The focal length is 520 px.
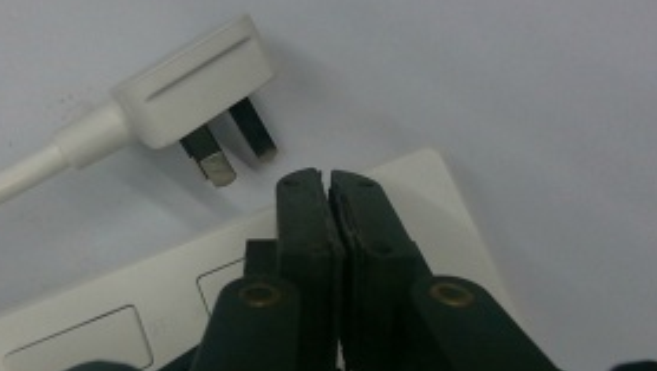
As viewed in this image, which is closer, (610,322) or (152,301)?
(152,301)

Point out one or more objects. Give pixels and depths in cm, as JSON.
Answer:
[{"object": "white flat plug", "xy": [197, 81], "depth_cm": 11.1}]

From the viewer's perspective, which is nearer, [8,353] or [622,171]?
[8,353]

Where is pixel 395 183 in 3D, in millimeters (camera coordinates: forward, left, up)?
(121, -15, 1)

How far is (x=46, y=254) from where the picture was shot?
132mm

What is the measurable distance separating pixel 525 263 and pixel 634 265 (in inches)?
1.18

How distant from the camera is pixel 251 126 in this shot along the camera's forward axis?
0.135 m

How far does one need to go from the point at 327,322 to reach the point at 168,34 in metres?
0.107

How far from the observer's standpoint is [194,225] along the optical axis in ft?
0.452

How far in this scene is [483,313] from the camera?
2.65 inches

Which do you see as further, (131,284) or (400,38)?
(400,38)

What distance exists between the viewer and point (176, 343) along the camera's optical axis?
0.352 ft

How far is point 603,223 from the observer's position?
15.0 cm

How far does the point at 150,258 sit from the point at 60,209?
0.141 ft

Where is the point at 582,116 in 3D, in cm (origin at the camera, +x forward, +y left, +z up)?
(15.6, -7.3, 2.0)

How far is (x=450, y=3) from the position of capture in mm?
160

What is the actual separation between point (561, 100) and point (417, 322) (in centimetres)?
11.4

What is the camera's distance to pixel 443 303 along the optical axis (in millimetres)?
69
